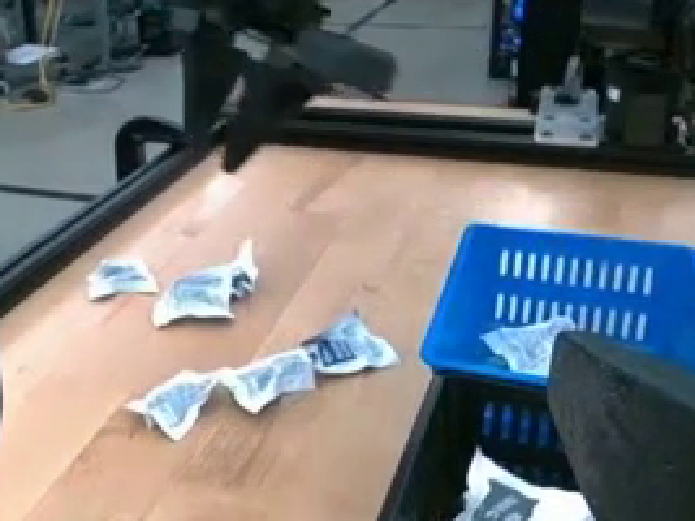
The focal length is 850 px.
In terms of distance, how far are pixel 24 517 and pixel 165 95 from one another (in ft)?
10.647

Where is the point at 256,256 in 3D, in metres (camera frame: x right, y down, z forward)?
(-0.065, -0.003, 0.588)

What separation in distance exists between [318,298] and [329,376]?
0.090m

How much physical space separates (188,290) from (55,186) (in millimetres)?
2143

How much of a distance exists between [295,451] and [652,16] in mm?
472

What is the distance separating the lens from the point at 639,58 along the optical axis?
72.5cm

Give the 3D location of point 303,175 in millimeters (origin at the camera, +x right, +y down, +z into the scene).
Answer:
(-40, -74, 733)

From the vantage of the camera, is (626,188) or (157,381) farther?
(626,188)

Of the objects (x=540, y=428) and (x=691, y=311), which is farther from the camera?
(x=691, y=311)

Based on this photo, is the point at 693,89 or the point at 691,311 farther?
the point at 693,89

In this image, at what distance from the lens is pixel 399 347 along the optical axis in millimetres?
483

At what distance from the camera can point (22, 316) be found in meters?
0.501

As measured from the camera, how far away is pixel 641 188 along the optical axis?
28.04 inches

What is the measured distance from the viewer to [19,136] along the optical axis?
2914 millimetres

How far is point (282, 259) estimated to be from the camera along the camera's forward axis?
58.5 centimetres

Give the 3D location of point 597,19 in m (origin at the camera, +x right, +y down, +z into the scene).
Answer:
(0.194, -0.192, 0.705)

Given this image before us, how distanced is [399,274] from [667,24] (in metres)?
0.316

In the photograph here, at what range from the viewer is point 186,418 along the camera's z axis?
411mm

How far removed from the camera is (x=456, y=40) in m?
3.863

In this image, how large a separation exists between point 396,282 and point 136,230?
0.204 meters

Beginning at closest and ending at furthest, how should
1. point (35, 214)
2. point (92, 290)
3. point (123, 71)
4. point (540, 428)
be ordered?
1. point (540, 428)
2. point (92, 290)
3. point (35, 214)
4. point (123, 71)

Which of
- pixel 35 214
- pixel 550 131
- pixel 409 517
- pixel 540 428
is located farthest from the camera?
pixel 35 214

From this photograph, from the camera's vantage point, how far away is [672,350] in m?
0.430
